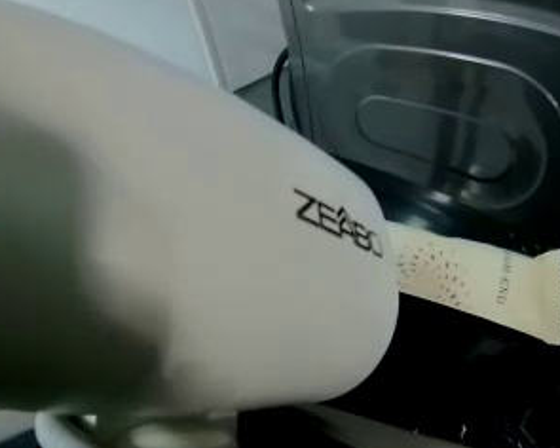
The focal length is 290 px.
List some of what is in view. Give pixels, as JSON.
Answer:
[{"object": "beige sachet", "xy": [483, 281]}, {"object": "cream-white hair dryer", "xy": [56, 232]}]

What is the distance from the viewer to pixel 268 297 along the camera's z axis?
0.06 metres

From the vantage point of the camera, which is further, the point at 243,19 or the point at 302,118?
the point at 243,19

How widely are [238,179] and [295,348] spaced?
0.143ft

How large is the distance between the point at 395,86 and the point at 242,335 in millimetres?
485

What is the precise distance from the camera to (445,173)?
1.540 feet

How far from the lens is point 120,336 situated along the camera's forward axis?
4.7cm

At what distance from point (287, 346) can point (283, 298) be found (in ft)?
0.04

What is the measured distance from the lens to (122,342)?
47 mm

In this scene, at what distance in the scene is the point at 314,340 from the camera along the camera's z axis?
0.07m

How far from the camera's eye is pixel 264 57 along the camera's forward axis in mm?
2221

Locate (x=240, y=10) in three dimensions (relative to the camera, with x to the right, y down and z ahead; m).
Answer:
(-0.191, -1.571, 1.892)

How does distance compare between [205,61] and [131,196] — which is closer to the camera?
[131,196]

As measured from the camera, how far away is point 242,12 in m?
1.91

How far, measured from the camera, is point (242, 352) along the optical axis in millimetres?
61

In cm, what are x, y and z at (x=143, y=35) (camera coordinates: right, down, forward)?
(-75.2, -120.2, 148.2)

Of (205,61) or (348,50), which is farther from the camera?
(205,61)

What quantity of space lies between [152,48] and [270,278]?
2.02 m
